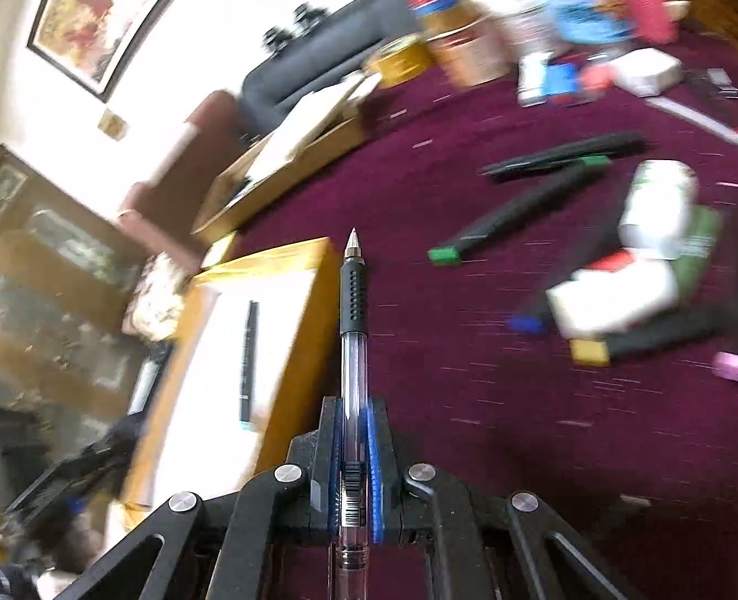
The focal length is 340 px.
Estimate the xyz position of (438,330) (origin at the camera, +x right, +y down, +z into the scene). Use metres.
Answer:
(0.045, 0.019, 0.213)

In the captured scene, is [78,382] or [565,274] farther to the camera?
[78,382]

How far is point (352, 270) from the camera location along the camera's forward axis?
0.143 metres

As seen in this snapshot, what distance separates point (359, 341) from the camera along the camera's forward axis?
0.414 feet

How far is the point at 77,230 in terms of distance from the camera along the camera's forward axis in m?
2.208

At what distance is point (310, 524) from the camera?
64 millimetres

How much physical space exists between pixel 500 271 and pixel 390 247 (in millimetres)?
100

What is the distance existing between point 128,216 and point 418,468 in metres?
1.453

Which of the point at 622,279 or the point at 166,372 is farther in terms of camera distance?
the point at 166,372

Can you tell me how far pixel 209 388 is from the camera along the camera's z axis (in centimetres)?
32.1

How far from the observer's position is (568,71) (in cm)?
24.1

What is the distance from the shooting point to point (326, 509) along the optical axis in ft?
0.225

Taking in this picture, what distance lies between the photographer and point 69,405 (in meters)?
1.900

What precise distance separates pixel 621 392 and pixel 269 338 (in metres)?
0.276

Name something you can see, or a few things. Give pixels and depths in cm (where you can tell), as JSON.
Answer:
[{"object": "maroon tablecloth", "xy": [510, 445], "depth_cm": 15.3}, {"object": "clear pen", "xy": [353, 389]}]

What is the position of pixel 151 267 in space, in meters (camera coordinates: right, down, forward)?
(-1.689, -0.282, 2.266)

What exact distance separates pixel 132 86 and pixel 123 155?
70.5 cm

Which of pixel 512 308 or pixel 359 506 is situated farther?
pixel 512 308
